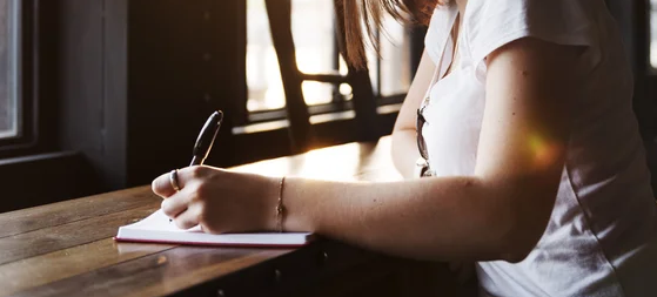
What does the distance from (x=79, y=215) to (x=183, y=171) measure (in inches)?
10.8

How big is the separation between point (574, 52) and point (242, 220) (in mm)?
488

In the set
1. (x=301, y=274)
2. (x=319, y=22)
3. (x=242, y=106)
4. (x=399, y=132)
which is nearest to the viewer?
(x=301, y=274)

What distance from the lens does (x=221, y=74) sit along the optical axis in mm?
2197

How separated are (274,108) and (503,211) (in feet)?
6.29

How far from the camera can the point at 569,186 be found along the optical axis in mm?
1127

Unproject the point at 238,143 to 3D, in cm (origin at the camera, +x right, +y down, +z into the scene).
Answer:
(-27, -1, 239)

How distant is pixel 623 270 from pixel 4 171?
134cm

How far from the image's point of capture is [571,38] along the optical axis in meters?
0.99

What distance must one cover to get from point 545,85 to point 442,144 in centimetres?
23

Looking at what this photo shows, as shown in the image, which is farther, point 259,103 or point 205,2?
point 259,103

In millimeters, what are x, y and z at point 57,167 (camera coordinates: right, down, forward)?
(-668, 46, 1933)

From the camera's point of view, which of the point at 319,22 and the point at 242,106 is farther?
the point at 319,22

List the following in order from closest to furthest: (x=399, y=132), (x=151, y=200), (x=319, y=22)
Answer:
1. (x=151, y=200)
2. (x=399, y=132)
3. (x=319, y=22)

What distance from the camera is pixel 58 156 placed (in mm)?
1947

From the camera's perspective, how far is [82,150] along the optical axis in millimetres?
2005

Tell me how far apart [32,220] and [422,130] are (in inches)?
25.5

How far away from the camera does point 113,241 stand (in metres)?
1.10

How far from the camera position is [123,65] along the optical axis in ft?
6.24

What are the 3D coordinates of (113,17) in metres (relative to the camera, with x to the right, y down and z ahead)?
(-0.52, -0.32, 1.91)

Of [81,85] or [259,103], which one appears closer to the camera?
[81,85]

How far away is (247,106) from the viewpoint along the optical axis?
8.67ft

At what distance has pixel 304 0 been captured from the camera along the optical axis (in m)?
3.04
